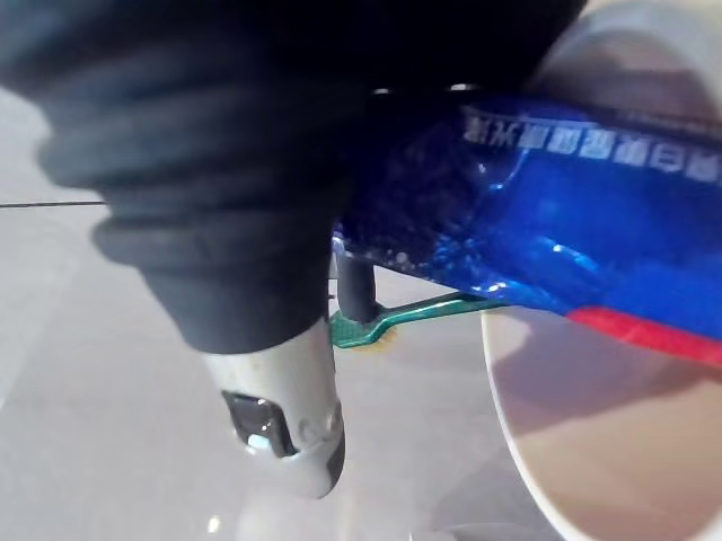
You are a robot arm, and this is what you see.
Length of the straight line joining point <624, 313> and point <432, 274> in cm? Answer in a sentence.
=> I'd say 4.1 cm.
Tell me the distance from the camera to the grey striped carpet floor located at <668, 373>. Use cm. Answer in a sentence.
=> There isn't a grey striped carpet floor in this view.
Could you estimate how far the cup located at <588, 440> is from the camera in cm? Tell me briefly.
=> 13.0 cm or so.
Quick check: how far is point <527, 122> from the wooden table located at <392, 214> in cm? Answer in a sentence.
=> This photo doesn't show any wooden table.
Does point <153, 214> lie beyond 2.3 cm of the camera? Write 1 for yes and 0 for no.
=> 1
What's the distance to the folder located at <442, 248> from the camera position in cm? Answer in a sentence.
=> I can't tell, because I don't see any folder.
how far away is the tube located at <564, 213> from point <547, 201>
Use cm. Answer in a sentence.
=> It's about 0.4 cm.
